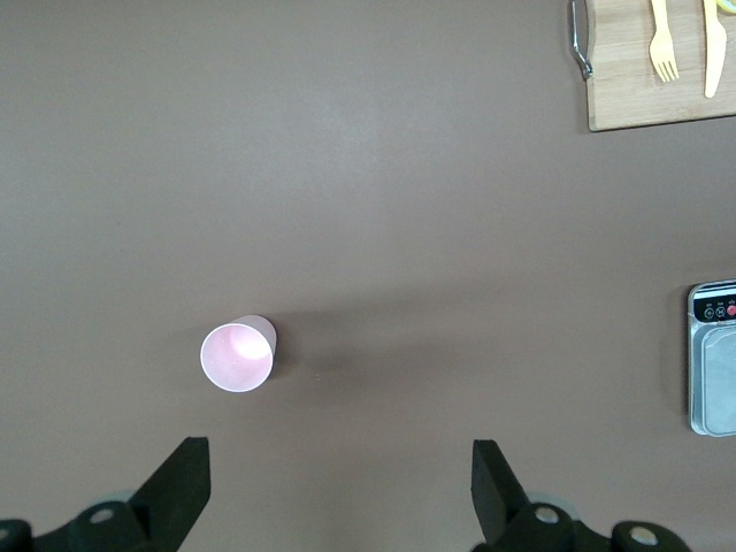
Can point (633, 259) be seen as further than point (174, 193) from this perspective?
Yes

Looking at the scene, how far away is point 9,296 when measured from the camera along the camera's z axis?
529 mm

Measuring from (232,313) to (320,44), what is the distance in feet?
1.077

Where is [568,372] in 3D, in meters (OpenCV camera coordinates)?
(0.255, 0.118, 0.575)

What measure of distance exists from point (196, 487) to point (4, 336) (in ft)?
1.832

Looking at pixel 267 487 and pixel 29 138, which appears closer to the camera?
pixel 29 138

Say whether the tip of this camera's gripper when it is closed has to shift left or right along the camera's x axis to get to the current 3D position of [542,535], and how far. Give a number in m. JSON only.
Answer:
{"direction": "right", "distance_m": 0.048}

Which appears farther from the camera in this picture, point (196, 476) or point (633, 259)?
point (633, 259)

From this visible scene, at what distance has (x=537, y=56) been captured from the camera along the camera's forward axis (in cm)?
50.8

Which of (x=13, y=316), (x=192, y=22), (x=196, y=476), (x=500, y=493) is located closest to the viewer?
(x=500, y=493)

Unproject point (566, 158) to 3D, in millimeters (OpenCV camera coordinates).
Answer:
(232, -147, 529)

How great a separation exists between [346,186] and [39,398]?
46.4 centimetres

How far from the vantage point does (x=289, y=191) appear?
1.713 ft

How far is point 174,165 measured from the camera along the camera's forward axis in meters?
0.512

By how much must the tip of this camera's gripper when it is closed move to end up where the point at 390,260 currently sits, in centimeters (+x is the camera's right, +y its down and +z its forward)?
(3.3, -8.7, 37.6)

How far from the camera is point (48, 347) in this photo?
1.777 ft

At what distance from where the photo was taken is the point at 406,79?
50.7 cm

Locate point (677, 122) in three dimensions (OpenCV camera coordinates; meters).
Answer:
(0.366, -0.190, 0.528)

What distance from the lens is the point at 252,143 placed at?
1.678ft

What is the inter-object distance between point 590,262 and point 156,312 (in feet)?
1.762

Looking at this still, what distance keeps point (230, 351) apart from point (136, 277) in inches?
5.67

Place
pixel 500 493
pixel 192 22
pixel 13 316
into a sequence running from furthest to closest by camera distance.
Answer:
pixel 13 316 > pixel 192 22 > pixel 500 493

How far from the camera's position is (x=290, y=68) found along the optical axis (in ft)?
1.639

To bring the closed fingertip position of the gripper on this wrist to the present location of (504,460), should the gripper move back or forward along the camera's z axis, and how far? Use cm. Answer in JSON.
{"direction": "back", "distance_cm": 3.1}

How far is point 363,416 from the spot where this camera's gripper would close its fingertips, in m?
0.424

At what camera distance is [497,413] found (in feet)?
1.902

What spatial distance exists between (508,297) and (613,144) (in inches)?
8.65
